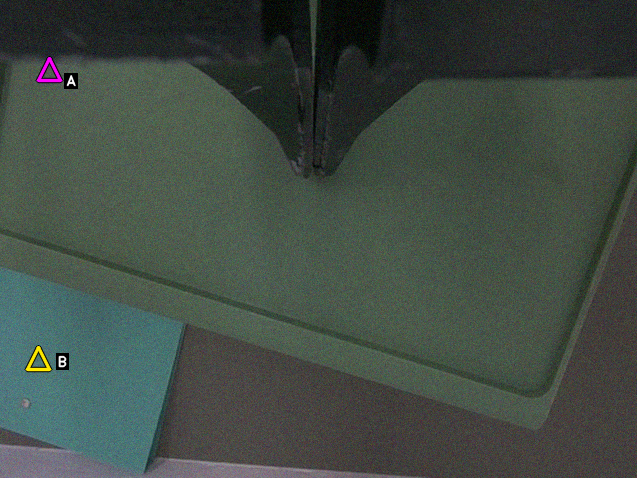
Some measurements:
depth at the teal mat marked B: 40.4 cm
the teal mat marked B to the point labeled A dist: 32.5 cm
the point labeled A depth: 15.2 cm
